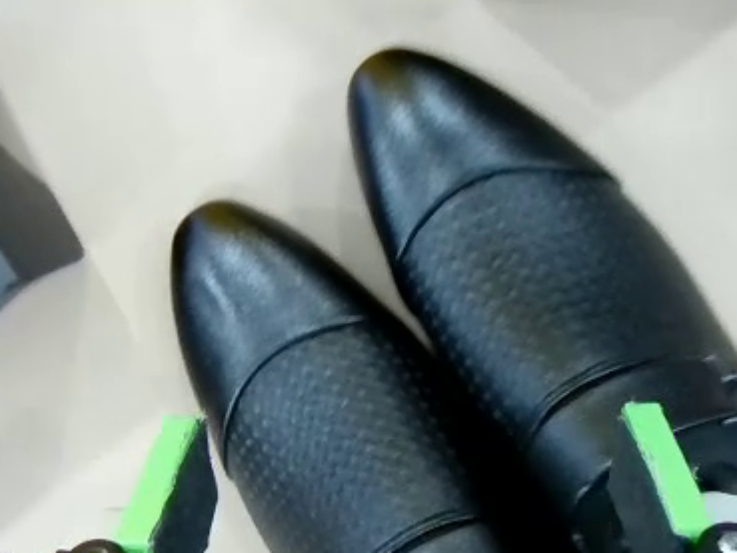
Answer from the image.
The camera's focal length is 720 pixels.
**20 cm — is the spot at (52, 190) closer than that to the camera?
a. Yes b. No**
b

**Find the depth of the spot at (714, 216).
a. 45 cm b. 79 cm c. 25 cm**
c

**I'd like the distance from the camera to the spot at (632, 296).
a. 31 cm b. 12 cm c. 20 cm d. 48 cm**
c

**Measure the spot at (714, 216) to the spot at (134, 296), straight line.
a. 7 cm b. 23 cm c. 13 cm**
b

